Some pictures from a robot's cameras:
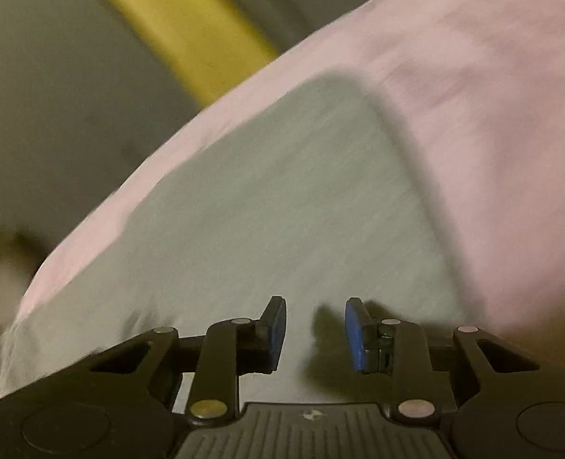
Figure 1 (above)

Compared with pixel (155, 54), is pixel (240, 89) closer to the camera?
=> Yes
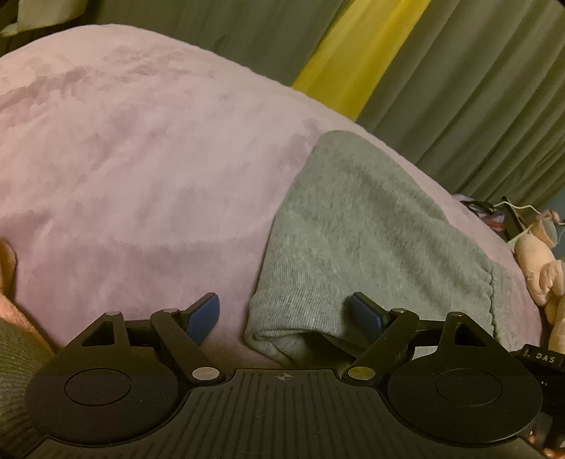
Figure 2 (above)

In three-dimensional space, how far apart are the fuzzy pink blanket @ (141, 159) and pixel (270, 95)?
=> 0.252 m
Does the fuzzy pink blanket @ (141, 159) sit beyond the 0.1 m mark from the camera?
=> Yes
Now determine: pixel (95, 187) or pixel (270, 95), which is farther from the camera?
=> Pixel (270, 95)
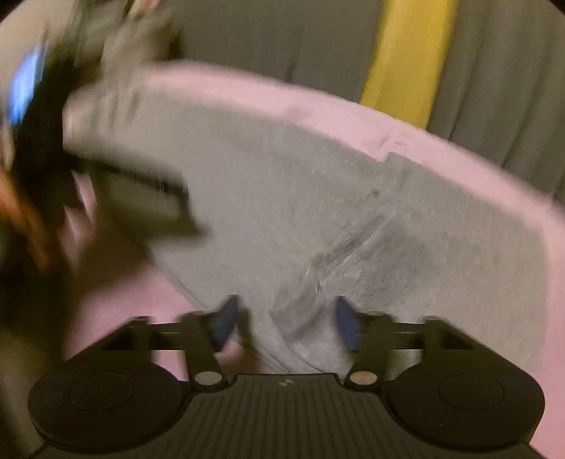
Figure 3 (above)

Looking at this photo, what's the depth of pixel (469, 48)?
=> 0.607 m
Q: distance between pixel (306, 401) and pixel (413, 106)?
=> 1.152 m
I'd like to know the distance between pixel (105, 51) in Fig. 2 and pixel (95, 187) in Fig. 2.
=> 0.309 m
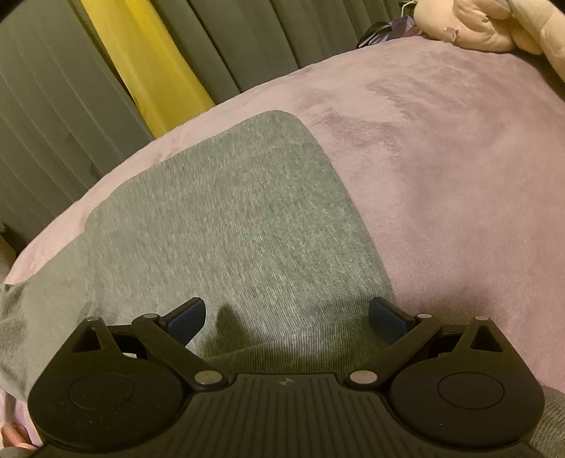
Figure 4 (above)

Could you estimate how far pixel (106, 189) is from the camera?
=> 0.381 m
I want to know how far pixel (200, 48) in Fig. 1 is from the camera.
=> 1.018 m
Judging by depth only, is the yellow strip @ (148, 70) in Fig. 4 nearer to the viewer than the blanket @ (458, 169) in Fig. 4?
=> No
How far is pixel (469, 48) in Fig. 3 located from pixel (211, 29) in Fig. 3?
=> 1.298 m
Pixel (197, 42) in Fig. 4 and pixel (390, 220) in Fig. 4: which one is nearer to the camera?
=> Pixel (390, 220) in Fig. 4
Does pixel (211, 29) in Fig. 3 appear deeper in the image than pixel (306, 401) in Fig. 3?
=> Yes
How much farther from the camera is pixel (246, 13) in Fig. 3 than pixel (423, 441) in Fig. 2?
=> 0.925 m
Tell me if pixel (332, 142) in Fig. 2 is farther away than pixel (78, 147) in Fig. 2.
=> Yes
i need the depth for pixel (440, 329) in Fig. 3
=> 0.077 m
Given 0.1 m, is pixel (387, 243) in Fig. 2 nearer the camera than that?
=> No
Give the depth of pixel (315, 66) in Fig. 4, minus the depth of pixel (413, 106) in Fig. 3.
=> -0.489 m
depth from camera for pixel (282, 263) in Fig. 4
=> 0.169 m
